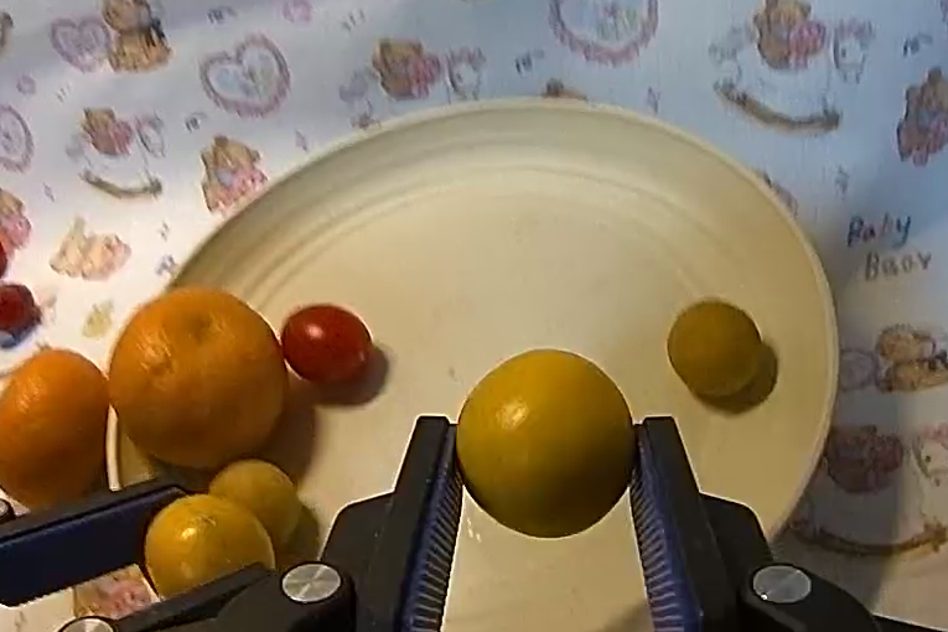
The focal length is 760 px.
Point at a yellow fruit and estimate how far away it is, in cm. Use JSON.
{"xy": [542, 433], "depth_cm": 10.9}
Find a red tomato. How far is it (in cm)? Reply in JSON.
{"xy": [329, 343], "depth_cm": 20.1}
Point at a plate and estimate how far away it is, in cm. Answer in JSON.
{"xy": [493, 231], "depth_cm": 24.6}
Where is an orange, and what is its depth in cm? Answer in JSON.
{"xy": [197, 371], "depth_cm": 17.3}
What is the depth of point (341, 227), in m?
0.256
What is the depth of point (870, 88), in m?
0.227
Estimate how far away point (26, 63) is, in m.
0.252
